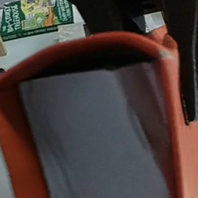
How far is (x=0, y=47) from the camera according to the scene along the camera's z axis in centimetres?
63.2

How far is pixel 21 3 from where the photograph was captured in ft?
2.408

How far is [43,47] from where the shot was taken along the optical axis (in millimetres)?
661

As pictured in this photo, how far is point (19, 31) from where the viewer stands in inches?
26.89

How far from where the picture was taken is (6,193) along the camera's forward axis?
440 mm

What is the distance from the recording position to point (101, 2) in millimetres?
124

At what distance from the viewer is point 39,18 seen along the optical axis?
2.293 feet
